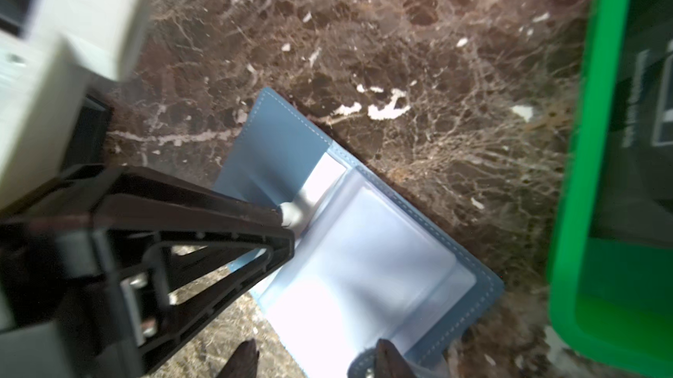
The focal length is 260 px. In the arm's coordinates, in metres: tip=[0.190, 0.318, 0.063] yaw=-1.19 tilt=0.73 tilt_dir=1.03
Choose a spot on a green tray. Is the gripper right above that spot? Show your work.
Green tray: at (621, 284)
Going straight down, the gripper lands at: (353, 317)
Error right in the picture ≈ 0.101 m
Error up in the picture ≈ 0.023 m
Picture right, in the arm's axes = (cos(yaw), sin(yaw)) = (cos(-1.19), sin(-1.19)) = (0.372, -0.928)
Picture up, in the arm's axes = (-sin(yaw), cos(yaw)) = (0.928, 0.372)
Move = error right × picture right + error up × picture up = 0.101 × (0.372, -0.928) + 0.023 × (0.928, 0.372) = (0.059, -0.085) m
Target = tip + move = (0.190, 0.318) + (0.059, -0.085) = (0.249, 0.233) m
Distance to move = √(0.059² + (-0.085)²) = 0.103 m
Lined up (within 0.02 m)? 0.103 ≥ 0.02, so no
